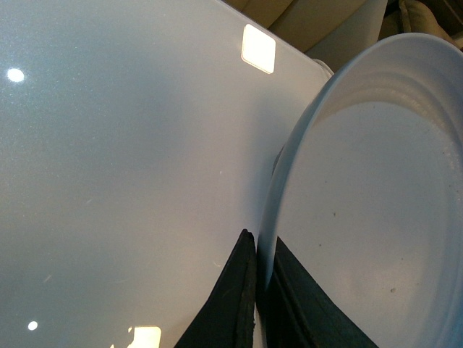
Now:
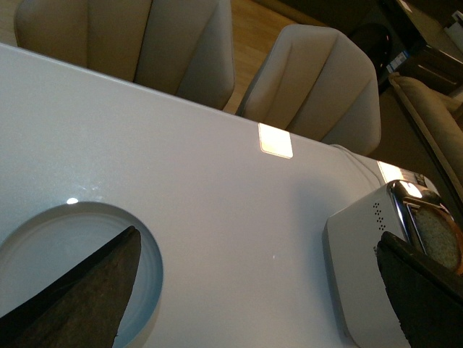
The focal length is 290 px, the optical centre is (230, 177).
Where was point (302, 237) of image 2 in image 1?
[251, 159]
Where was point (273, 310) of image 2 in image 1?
[198, 233]
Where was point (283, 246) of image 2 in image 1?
[227, 166]
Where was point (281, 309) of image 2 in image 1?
[207, 233]
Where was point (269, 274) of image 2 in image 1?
[202, 194]
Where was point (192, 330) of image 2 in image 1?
[93, 244]
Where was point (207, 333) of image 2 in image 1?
[112, 250]
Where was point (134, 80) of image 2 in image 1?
out of view
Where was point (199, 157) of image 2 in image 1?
[141, 34]
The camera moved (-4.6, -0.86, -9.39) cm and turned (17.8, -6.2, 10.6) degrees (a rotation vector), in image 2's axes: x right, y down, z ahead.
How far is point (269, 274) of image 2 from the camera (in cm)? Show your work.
Match in image 1: (202, 194)
Lens distortion: small
Without the rotation = (202, 194) rotated by (-17.8, 6.2, -10.6) degrees = (245, 291)
Parallax in x = 245 − 269 = -24 px
Pixels from centre = 245 − 230 = 15 px
Depth = (focal length × move right − pixels from centre × move ahead) ÷ parallax = (290 × (-4.6) − 15 × (-9.39)) ÷ (-24) = (-1334 − (-140.85)) ÷ (-24) = -1193.15 ÷ (-24) = 49.7 cm
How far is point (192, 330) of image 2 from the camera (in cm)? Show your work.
Match in image 1: (93, 244)
Lens distortion: small
Without the rotation = (93, 244) rotated by (-17.8, 6.2, -10.6) degrees = (138, 369)
Parallax in x = 138 − 192 = -54 px
Pixels from centre = 138 − 230 = -92 px
Depth = (focal length × move right − pixels from centre × move ahead) ÷ parallax = (290 × (-4.6) − (-92) × (-9.39)) ÷ (-54) = (-1334 − 863.88) ÷ (-54) = -2197.88 ÷ (-54) = 40.7 cm
